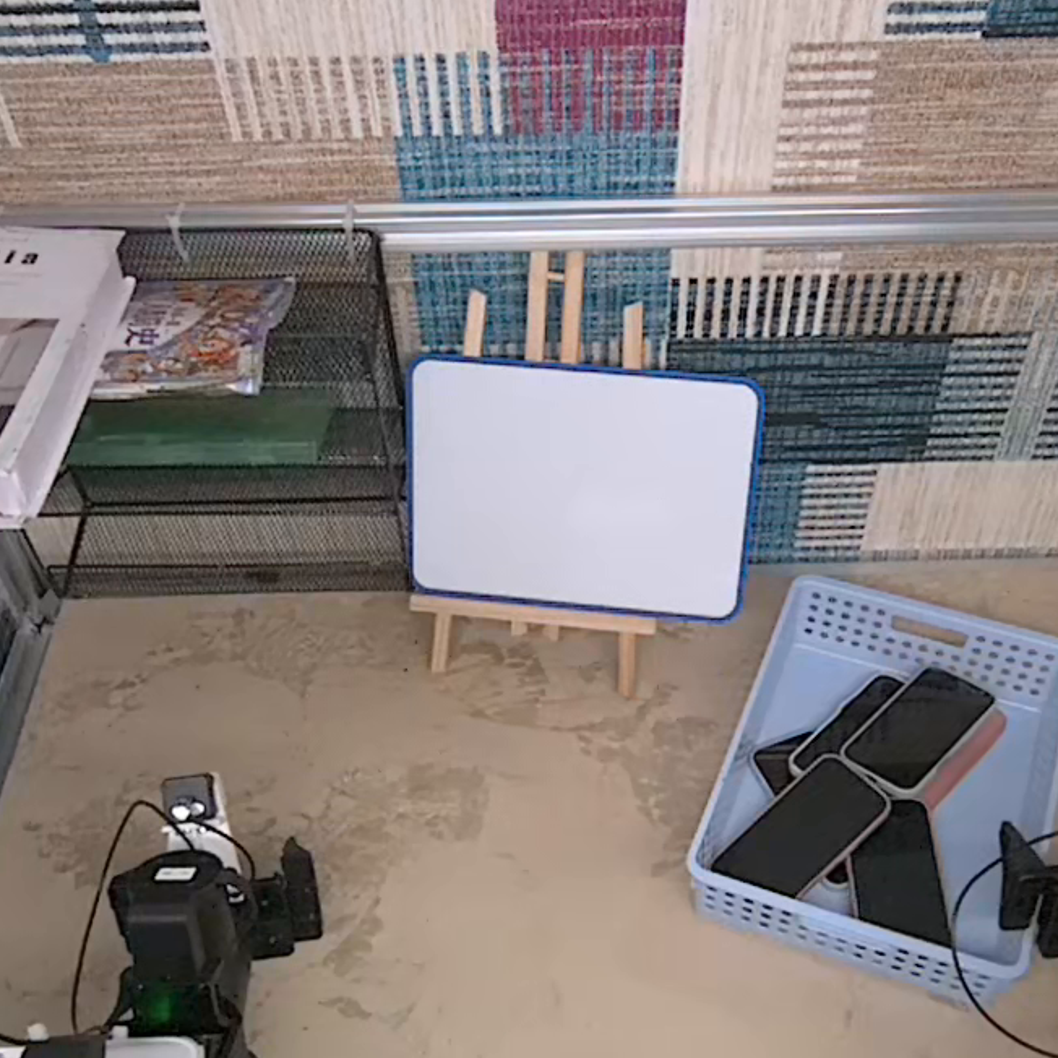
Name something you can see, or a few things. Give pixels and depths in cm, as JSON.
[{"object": "green flat board", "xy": [273, 427], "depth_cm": 108.6}, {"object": "colourful snack packet", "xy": [206, 338], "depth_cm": 85.8}, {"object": "wooden tabletop easel", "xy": [627, 632], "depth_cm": 109.0}, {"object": "black wire mesh shelf", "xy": [294, 487], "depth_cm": 117.0}, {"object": "small whiteboard blue frame", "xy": [623, 460], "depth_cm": 139.2}]
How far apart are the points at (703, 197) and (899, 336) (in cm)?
22.7
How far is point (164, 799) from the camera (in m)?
0.82
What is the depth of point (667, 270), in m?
1.02
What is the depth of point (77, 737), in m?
1.12
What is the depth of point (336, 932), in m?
0.98
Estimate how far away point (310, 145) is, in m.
0.92
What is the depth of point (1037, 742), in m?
1.08
